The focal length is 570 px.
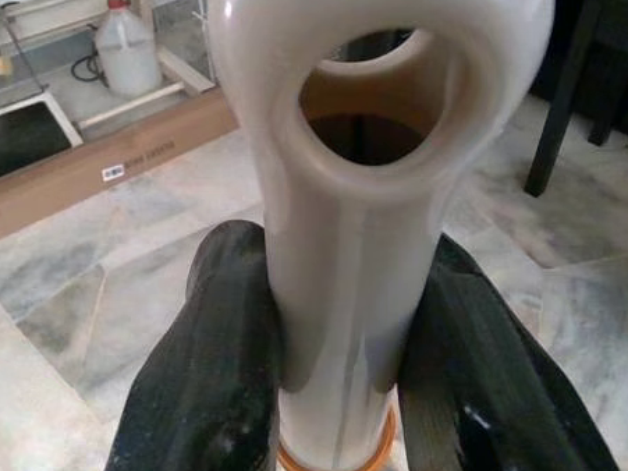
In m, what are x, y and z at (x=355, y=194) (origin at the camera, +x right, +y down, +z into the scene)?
(0.004, -0.004, 0.060)

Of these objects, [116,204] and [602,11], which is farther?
[116,204]

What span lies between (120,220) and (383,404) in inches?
45.34

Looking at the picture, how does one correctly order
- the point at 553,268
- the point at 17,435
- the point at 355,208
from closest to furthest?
the point at 355,208 → the point at 17,435 → the point at 553,268

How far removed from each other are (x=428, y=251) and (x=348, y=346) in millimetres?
17

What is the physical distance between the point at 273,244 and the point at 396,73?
0.025 meters

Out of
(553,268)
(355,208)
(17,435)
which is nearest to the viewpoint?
(355,208)

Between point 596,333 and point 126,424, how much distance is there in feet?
3.378

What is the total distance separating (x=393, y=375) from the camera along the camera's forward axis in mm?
89

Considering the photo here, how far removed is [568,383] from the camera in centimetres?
6.7

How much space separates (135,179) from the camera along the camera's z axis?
4.149 ft

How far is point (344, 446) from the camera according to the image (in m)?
0.103

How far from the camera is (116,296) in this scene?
1029mm

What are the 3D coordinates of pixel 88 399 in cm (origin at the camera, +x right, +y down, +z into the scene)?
(-35.5, 25.8, 88.7)

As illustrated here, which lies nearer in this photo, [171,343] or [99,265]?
[171,343]

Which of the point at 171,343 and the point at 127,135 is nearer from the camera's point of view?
the point at 171,343

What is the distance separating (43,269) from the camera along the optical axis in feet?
3.532

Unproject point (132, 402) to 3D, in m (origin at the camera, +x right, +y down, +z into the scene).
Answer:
(-0.020, 0.019, 0.063)

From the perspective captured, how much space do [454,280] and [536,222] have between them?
114.3 centimetres

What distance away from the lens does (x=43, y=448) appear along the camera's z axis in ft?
2.736

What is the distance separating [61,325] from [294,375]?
1.011 m

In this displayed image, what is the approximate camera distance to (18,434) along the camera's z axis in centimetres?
84.9

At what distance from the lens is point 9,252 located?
43.64 inches
